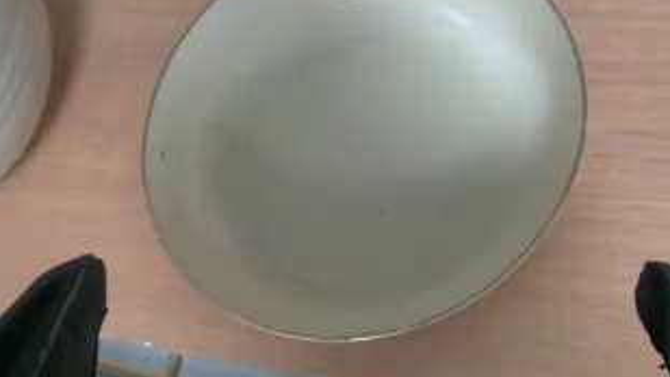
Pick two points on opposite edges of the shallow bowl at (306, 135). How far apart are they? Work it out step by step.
True span ~ 14.9 cm
Opposite edges: (144, 135), (584, 135)
Span in the image = 584 - 144 = 440 px
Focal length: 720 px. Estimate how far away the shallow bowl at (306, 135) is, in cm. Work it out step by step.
Depth = focal length * true span / span in the image = 720 * 14.9 / 440 = 24.4 cm
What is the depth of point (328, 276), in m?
0.240
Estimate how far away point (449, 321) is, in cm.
22.8
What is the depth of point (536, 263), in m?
0.227
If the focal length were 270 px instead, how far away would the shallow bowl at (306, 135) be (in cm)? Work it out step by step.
Depth = focal length * true span / span in the image = 270 * 14.9 / 440 = 9.1 cm
